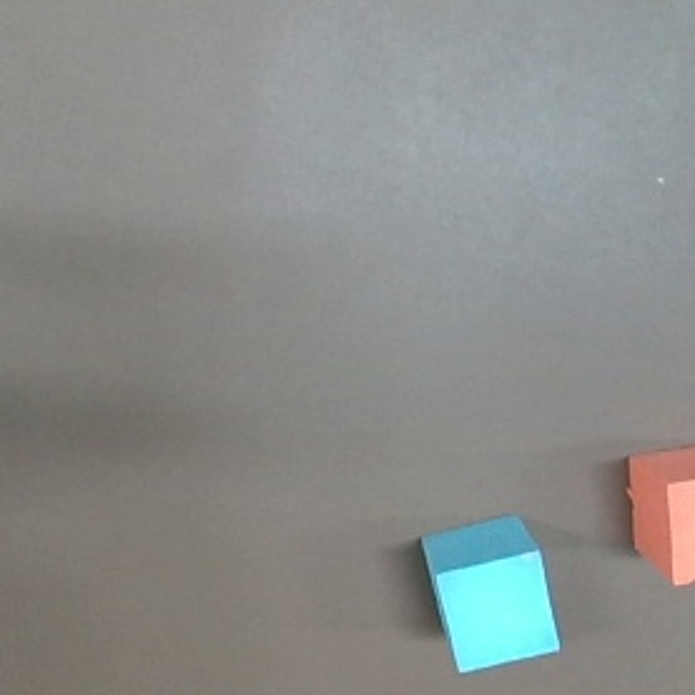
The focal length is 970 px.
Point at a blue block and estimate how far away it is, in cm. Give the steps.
Position in the image: (488, 573)
Edges: (475, 524), (509, 660)
Apparent size = √((509 − 475)² + (660 − 524)²) = 140 px
True size ≈ 8.0 cm
Distance = focal length × true size ÷ apparent size = 970 × 8.0 ÷ 140 = 55.4 cm
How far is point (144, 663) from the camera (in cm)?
59.5
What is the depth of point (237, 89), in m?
0.52
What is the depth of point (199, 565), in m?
0.58
